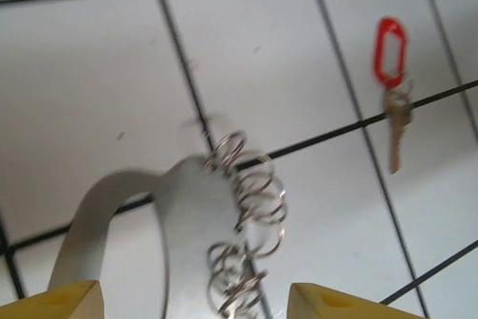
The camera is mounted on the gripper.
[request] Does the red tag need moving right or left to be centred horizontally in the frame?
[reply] left
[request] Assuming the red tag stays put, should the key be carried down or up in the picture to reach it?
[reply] up
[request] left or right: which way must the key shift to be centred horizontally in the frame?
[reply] left
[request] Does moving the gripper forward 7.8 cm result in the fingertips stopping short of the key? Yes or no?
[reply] Yes.
